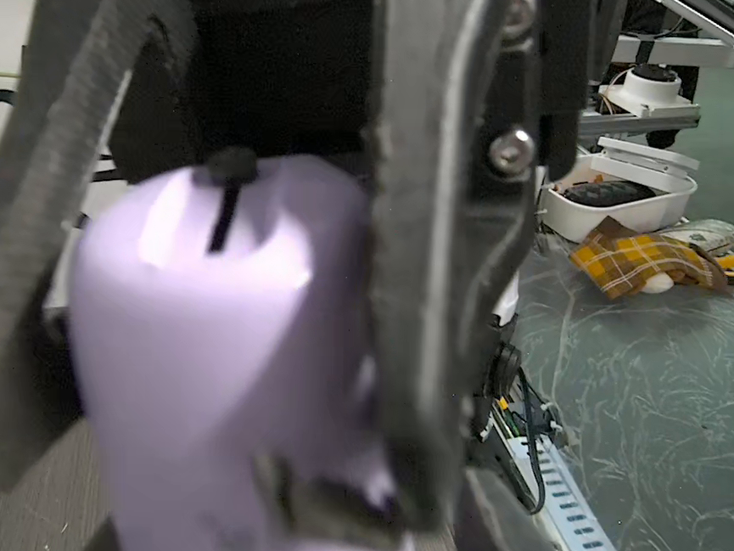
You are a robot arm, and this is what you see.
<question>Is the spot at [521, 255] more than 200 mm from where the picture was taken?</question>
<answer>no</answer>
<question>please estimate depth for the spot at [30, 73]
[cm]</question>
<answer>around 7.2 cm</answer>
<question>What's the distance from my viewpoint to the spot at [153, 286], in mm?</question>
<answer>around 55 mm</answer>
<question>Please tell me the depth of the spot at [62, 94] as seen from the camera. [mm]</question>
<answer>around 71 mm</answer>
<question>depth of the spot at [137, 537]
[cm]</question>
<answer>around 6.6 cm</answer>
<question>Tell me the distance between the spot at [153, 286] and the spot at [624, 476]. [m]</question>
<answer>around 0.624 m</answer>
